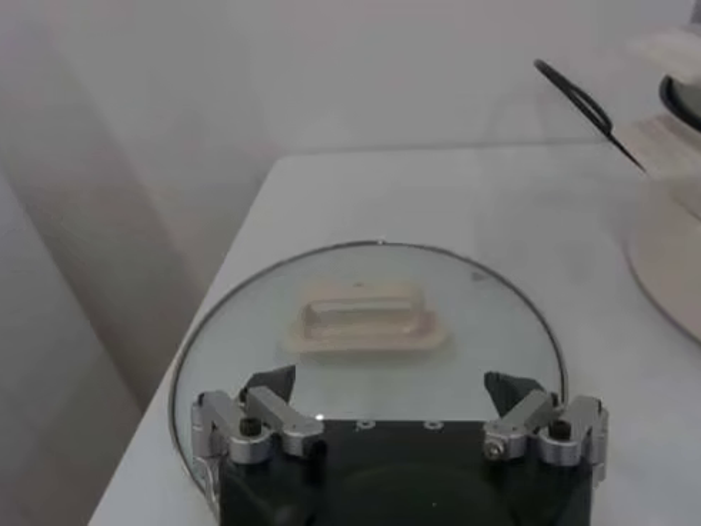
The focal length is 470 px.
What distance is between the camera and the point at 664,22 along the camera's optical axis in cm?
51.9

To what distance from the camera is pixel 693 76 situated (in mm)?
246

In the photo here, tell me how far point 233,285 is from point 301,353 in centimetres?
11.3

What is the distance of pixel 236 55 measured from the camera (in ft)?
1.87

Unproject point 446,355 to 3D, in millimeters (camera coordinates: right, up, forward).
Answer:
(71, -69, 347)

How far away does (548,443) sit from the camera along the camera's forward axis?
0.14 metres

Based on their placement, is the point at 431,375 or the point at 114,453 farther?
the point at 114,453

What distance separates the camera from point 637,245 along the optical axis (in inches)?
15.35

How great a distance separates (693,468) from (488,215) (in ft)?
0.95

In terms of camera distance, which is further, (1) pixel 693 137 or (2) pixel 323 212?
(2) pixel 323 212

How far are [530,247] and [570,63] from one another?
26.5 centimetres

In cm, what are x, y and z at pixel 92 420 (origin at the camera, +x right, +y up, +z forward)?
(-36.0, -22.0, 66.2)

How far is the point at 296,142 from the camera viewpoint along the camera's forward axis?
2.070ft

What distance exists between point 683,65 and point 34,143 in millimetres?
729

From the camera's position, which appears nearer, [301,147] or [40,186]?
[301,147]

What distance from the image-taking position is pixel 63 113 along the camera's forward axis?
620 mm

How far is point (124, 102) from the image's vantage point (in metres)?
0.61

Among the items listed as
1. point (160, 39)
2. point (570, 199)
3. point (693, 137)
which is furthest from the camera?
point (160, 39)

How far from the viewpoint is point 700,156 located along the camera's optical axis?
282 millimetres

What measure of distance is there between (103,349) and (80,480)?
17.6 cm

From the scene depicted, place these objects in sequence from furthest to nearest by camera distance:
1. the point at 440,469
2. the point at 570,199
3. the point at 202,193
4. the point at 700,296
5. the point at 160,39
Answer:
1. the point at 202,193
2. the point at 160,39
3. the point at 570,199
4. the point at 700,296
5. the point at 440,469

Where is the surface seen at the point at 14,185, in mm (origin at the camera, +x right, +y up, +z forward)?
(-481, 111, 685)

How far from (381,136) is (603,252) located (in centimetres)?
31.4
